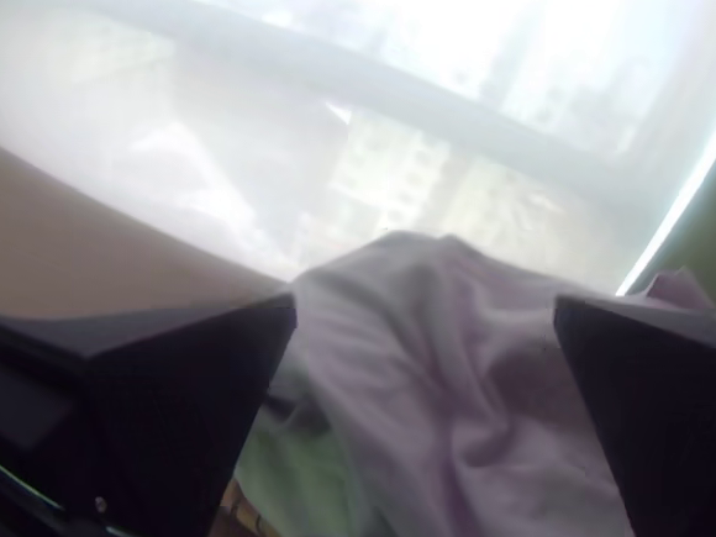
What's the depth to point (x=517, y=38) (centimetres)?
44.3 cm
I need to know: is point (x=135, y=101) over 40 cm from the camera? Return a boolean.
true
Could you figure out which of point (x=541, y=17) and point (x=609, y=169) is farther away?
point (x=609, y=169)
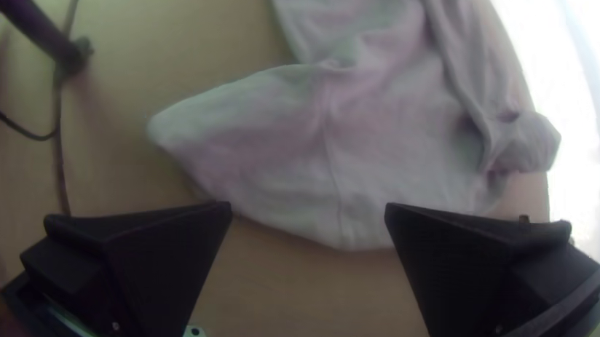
What's the depth to point (x=301, y=24) (centimetres)?
23.1 cm
I need to know: is point (x=191, y=319) over 27 cm from the camera? Return a boolean.
false
Could you figure out which of point (x=251, y=32) and point (x=451, y=152) is farther away?
point (x=451, y=152)
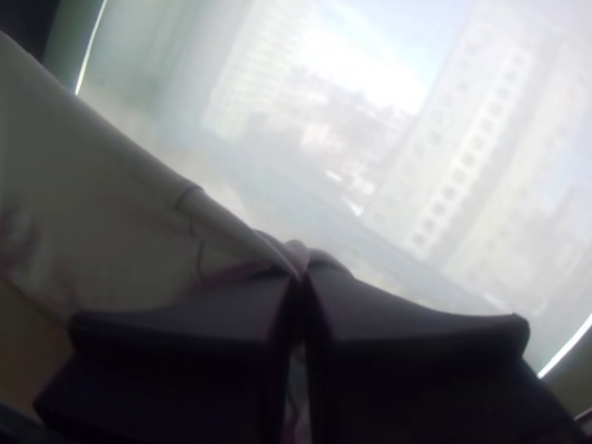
What's the depth to point (x=567, y=126) (centimetres)?
48.2 cm
I need to know: is point (x=239, y=200) over 39 cm from the camera? Return a boolean.
true
Could you figure out which of point (x=244, y=94) and point (x=455, y=176) is farther away?
point (x=244, y=94)
